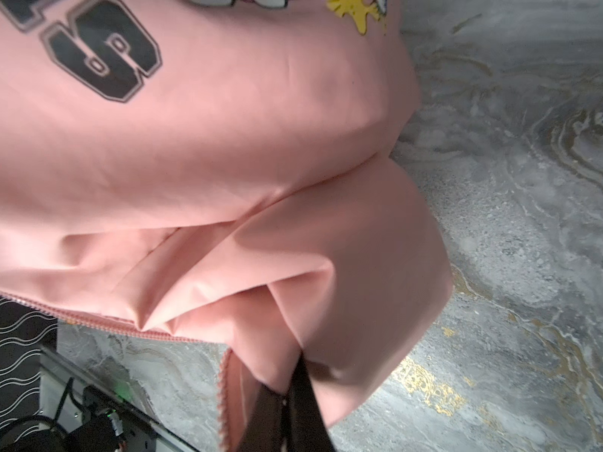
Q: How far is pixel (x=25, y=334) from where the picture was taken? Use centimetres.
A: 52.3 cm
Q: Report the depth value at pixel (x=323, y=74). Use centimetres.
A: 10.3 cm
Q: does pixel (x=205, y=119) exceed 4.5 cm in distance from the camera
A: yes
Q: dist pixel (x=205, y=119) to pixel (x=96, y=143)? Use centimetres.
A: 3.7 cm
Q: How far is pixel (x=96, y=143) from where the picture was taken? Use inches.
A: 3.2 in
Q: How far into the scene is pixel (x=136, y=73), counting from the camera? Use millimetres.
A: 80 mm
